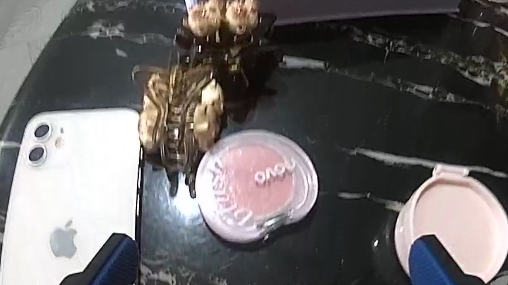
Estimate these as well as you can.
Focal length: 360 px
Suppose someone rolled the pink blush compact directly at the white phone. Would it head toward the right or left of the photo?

Left

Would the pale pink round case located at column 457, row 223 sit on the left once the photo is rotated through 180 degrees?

Yes

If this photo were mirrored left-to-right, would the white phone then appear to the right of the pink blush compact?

Yes

